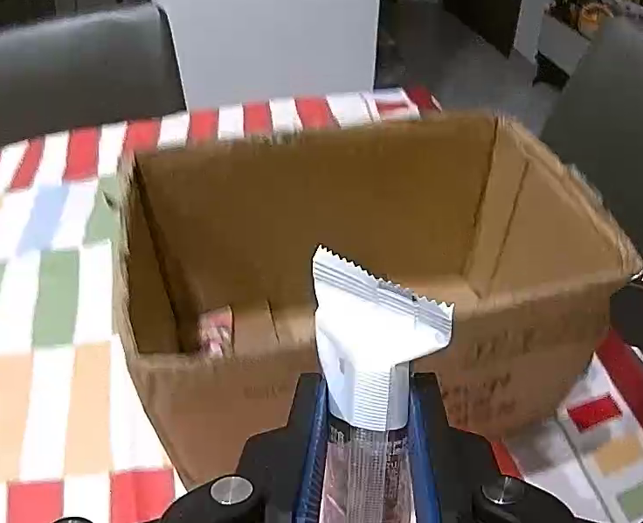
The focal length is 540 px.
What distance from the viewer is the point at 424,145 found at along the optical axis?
1.044ft

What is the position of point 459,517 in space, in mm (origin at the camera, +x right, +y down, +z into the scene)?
(21, 40, 74)

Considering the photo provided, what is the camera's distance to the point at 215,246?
0.333 m

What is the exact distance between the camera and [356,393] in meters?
0.111

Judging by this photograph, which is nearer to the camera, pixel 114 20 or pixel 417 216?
pixel 417 216

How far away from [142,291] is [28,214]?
318 millimetres

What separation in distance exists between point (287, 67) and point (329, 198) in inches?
46.14

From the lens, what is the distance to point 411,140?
0.312 meters

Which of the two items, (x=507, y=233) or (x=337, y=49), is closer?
(x=507, y=233)

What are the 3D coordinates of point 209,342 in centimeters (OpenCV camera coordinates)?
(-7.4, 5.3, 34.6)

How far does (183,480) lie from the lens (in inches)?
9.92

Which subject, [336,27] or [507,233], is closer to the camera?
[507,233]

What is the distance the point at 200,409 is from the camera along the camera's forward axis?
205 millimetres

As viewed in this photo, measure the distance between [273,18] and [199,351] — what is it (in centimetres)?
116.5

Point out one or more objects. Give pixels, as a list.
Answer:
- cardboard box (376, 261)

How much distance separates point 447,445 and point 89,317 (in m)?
0.360

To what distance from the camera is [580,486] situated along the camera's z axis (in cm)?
28.7

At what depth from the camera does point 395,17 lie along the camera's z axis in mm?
3047
